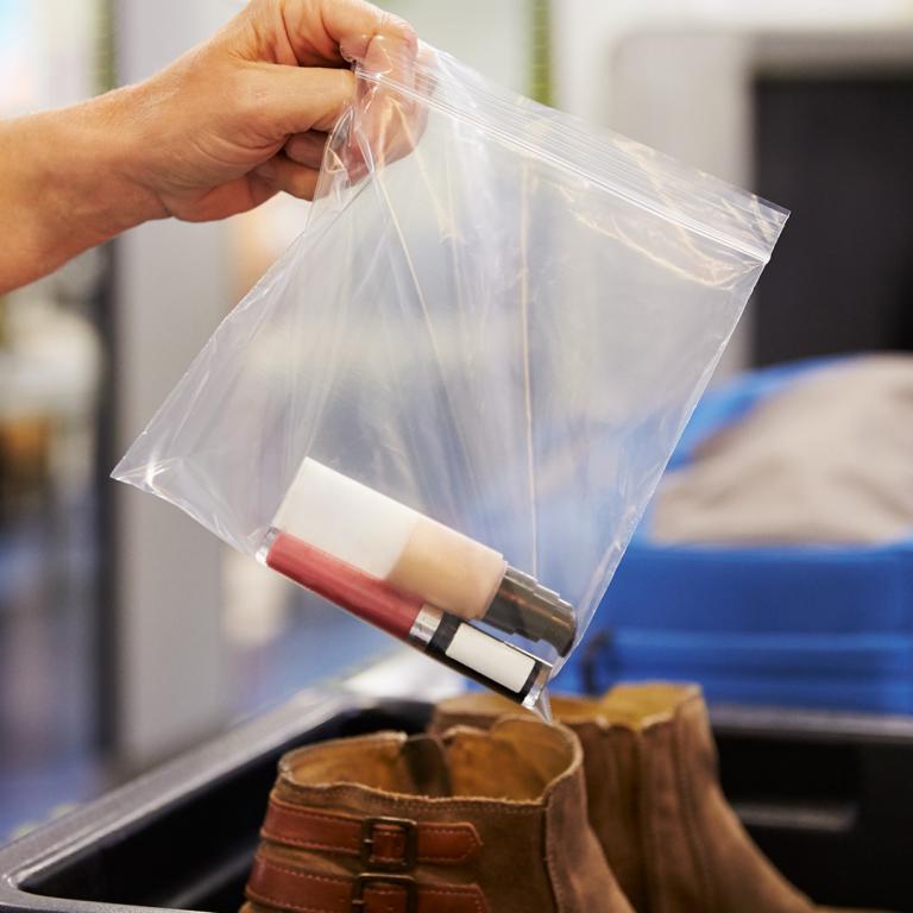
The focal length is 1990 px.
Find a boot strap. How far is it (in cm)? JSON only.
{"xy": [370, 836], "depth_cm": 72.9}
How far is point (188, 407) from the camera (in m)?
0.76
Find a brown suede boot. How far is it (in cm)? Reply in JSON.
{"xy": [435, 828], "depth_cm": 73.1}
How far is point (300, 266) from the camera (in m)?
0.77
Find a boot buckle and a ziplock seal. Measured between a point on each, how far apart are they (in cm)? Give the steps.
Boot buckle: at (372, 842), depth ≈ 72.9 cm
Ziplock seal: at (602, 162), depth ≈ 78.7 cm
Offset in the image plane ≈ 27.2 cm
Depth offset = 78.7 − 72.9 = 5.8 cm
Straight-line distance = √(offset in the image plane² + depth offset²) = √(27.2² + 5.8²) = 27.8 cm
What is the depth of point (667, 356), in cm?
77.8
